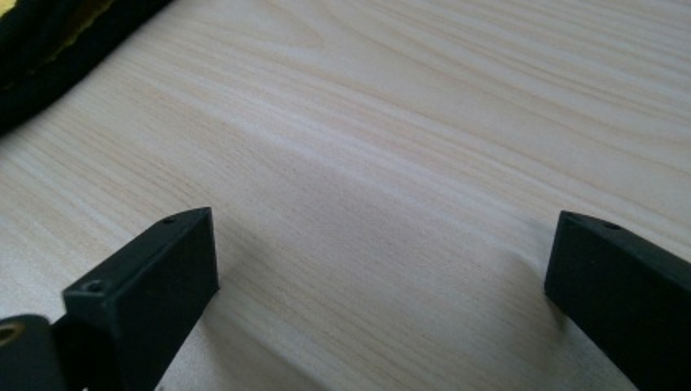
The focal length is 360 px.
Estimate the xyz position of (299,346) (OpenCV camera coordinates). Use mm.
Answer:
(-12, 39, 92)

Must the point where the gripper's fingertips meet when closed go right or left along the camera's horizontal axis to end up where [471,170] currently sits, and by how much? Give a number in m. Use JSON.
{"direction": "right", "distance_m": 0.033}

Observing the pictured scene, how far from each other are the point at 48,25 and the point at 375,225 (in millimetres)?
146

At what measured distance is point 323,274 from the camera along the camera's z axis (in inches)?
3.95

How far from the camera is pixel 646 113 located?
12.8 centimetres

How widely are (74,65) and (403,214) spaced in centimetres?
13.6

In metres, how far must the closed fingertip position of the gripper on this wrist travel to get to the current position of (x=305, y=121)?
0.042

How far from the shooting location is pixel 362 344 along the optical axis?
9.2cm

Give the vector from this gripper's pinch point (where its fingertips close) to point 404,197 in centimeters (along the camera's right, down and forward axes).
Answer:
(1.0, -0.6, -0.1)

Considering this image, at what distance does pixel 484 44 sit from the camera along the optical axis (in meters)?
0.143

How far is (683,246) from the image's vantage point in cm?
10.5

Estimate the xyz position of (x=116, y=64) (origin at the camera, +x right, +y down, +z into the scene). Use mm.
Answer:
(-90, -51, 138)

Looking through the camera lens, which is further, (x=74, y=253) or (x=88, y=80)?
(x=88, y=80)

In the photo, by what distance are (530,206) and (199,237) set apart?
97 millimetres

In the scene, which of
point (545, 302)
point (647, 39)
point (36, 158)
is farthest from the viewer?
point (647, 39)

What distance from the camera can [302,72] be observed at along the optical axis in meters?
0.136

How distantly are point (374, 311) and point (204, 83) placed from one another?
103mm

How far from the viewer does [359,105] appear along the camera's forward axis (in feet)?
0.422

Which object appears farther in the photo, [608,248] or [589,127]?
[589,127]

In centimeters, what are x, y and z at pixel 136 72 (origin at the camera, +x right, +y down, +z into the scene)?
(-8.1, -4.7, 13.6)

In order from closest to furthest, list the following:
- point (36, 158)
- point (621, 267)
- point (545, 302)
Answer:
point (621, 267)
point (545, 302)
point (36, 158)

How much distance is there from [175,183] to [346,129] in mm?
59

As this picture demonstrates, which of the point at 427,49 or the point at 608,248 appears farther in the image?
the point at 427,49

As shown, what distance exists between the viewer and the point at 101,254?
0.337 ft

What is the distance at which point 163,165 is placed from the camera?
0.117 metres

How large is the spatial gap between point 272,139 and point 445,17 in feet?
0.305

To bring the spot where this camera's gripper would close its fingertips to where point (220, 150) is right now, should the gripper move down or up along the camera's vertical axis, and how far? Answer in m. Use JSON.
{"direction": "up", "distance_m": 0.022}
